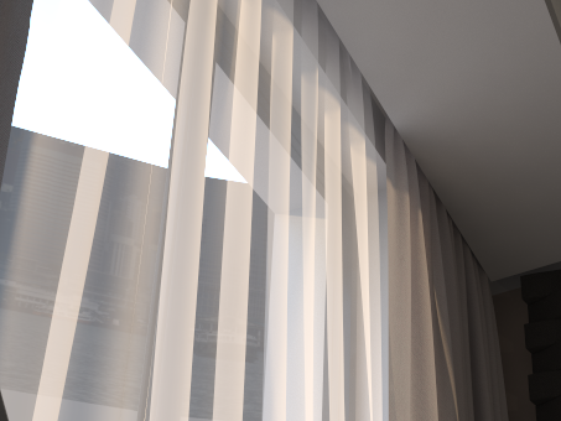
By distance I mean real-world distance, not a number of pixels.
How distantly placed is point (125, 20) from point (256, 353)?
669 millimetres

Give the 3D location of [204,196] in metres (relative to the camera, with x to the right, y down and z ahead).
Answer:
(-0.14, -0.03, 2.15)

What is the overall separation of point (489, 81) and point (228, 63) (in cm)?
100

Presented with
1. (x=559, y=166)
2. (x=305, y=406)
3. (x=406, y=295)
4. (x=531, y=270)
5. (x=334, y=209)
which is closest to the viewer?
(x=305, y=406)

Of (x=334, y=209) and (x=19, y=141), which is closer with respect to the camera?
(x=19, y=141)

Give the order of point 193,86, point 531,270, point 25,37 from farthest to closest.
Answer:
point 531,270 → point 193,86 → point 25,37

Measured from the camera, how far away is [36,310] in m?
1.57

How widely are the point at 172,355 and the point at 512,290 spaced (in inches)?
93.5

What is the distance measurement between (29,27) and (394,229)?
1598 millimetres

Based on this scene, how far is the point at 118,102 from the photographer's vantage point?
1.85 metres

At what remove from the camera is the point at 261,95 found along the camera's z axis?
250cm

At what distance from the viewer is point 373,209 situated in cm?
301

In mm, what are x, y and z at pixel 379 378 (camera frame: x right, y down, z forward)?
(249, 429, 2790)

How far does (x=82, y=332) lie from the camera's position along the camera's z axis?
5.66 ft

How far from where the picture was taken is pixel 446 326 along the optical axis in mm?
3147

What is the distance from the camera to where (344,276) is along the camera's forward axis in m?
2.74

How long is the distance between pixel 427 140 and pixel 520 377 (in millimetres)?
1016

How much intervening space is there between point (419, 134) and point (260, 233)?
3.54 feet

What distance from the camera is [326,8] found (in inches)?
112

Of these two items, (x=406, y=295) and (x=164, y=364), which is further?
(x=406, y=295)

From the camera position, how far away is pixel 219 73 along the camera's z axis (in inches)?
90.2

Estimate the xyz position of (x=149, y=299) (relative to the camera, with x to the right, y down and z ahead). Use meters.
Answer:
(-0.21, 0.15, 1.87)

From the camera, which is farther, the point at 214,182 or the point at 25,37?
the point at 214,182
